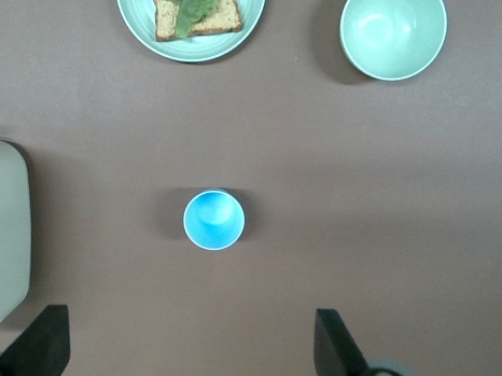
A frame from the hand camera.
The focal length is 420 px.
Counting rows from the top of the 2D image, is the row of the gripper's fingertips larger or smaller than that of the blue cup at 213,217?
larger
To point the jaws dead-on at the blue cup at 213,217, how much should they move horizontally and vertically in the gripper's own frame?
0.002 m to the right and 0.038 m down
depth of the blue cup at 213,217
0.601 m
